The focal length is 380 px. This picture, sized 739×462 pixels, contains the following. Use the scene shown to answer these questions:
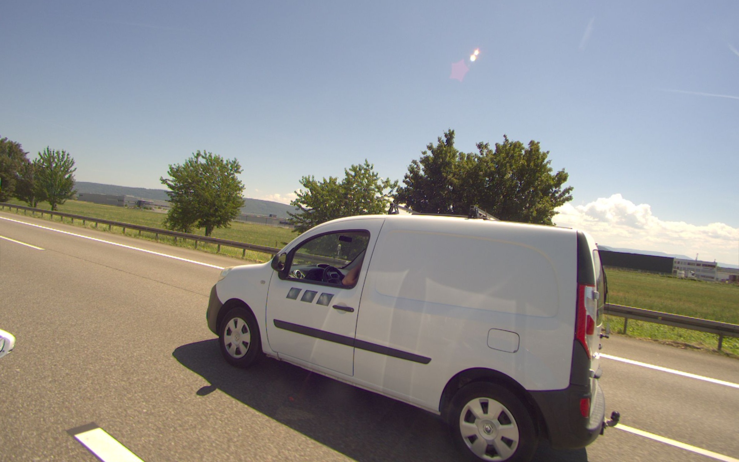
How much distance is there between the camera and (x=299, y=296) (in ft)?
12.0

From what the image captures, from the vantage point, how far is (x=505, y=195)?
56.0 ft

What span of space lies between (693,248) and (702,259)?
0.08 meters

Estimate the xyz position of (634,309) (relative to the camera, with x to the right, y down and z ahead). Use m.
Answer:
(1.65, 0.41, 2.38)

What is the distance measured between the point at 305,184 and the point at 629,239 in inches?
831

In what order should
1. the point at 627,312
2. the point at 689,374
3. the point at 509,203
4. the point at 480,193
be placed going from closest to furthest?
the point at 627,312 < the point at 689,374 < the point at 509,203 < the point at 480,193

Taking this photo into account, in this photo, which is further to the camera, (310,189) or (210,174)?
(210,174)

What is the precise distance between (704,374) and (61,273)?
13026 millimetres

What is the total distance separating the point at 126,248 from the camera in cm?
1614

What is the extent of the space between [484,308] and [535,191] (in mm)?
14872

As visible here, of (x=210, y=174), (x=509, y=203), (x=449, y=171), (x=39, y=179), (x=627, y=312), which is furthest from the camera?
(x=39, y=179)

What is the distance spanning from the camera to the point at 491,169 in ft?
53.2

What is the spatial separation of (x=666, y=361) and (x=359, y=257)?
292 inches

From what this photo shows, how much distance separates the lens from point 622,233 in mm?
2523

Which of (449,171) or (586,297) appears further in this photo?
(449,171)

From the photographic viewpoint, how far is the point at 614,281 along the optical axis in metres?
2.49

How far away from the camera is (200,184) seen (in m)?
28.7

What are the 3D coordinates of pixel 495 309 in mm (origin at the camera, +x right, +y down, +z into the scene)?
(900, 475, 2757)

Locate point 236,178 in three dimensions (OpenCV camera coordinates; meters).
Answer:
(-11.05, -4.96, 31.30)

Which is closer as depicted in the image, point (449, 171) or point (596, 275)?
point (596, 275)

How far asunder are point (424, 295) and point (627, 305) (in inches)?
55.6

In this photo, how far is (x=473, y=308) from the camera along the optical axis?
9.33ft

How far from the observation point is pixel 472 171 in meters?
17.3
